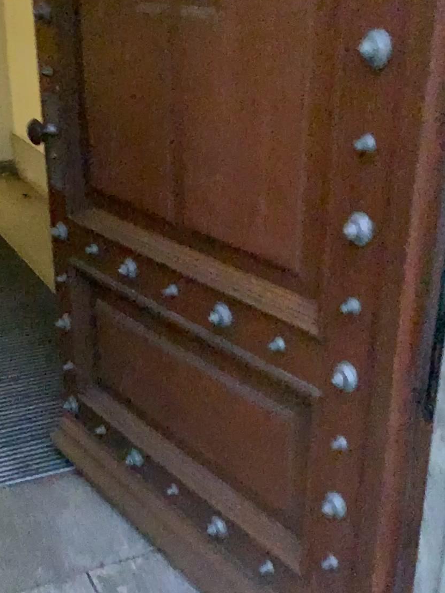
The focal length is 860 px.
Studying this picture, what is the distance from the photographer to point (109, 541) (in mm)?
2398

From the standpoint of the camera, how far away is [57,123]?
7.72 feet

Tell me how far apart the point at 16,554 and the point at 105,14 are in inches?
56.8

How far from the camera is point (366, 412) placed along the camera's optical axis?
1634mm

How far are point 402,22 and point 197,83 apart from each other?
0.59m

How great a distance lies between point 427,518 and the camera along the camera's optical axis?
155 cm

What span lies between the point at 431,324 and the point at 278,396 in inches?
18.8

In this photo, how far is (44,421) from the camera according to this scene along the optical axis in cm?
302

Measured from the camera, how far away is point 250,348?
1.90 meters

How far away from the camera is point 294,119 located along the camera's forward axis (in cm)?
164

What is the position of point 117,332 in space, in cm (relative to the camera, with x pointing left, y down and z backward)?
(30, 10, -245)

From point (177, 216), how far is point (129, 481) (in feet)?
2.86

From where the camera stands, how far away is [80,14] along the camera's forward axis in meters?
2.21

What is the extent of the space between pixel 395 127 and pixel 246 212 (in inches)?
18.6

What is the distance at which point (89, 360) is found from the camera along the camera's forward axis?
2.62 meters

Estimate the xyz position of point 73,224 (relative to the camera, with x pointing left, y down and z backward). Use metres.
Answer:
(0.43, -0.21, -2.45)

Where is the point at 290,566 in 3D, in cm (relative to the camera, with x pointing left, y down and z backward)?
(-16, 62, -196)
